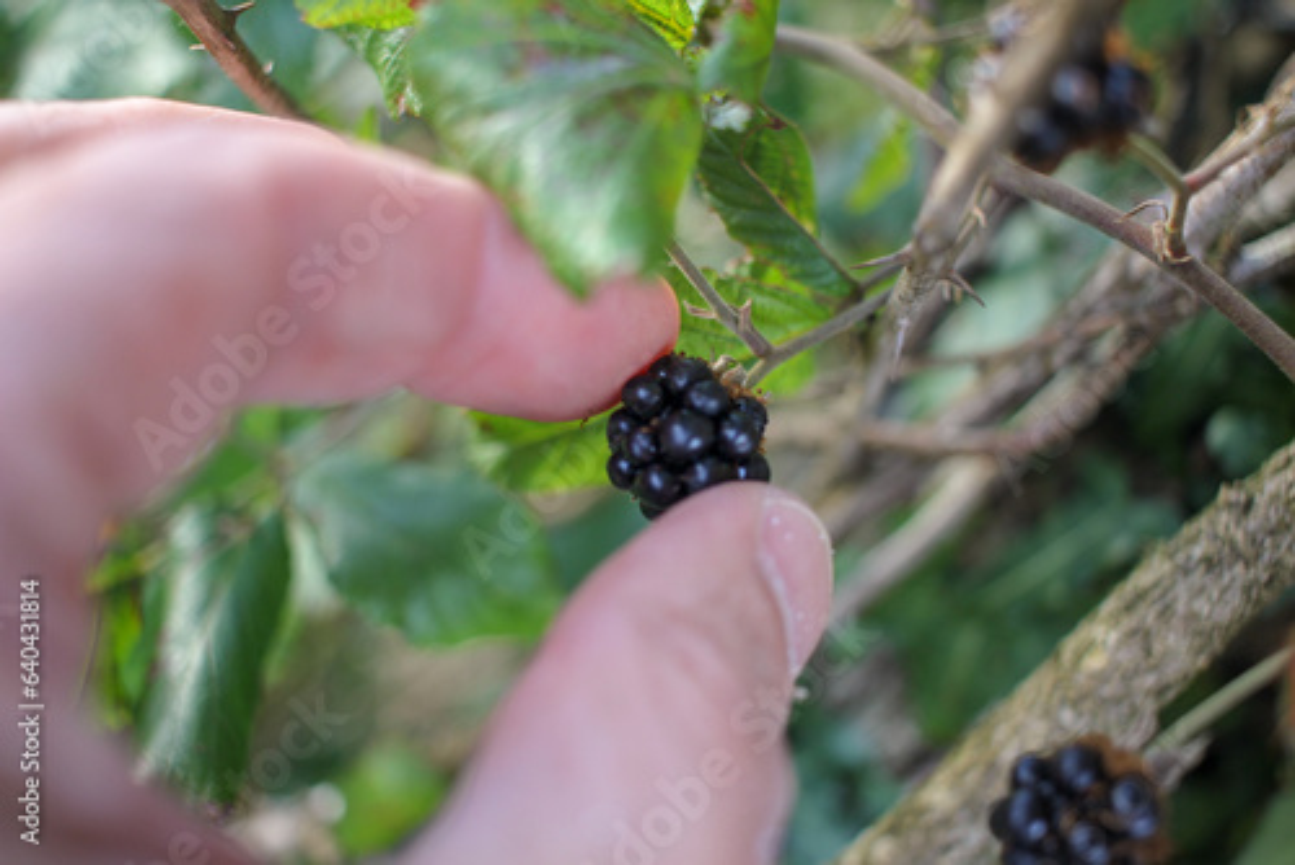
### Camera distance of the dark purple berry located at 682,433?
Looks like 0.141 m.

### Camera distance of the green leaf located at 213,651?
Looks like 0.202 m.

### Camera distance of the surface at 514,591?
Looks like 0.213 m.

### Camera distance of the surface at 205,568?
Looks like 0.213 m.

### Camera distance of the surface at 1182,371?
Looks like 0.227 m.

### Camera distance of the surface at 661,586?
Looks like 0.138 m.

